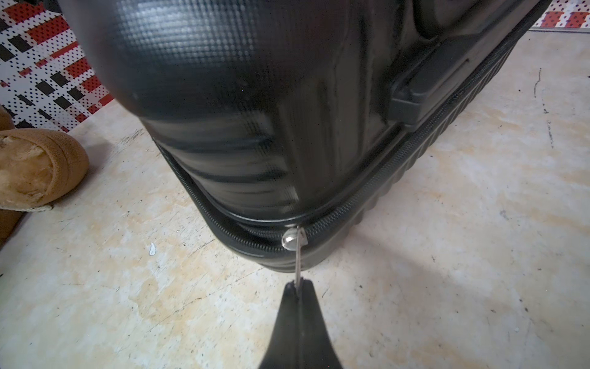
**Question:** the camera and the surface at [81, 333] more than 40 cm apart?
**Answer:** No

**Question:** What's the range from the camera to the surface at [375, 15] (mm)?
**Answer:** Roughly 65 mm.

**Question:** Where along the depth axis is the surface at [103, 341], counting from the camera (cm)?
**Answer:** It's 21 cm away.

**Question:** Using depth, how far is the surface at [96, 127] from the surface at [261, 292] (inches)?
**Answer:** That's roughly 20 in.

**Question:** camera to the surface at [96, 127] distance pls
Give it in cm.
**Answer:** Its depth is about 45 cm.

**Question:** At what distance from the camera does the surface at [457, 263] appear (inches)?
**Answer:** That's 7 in.

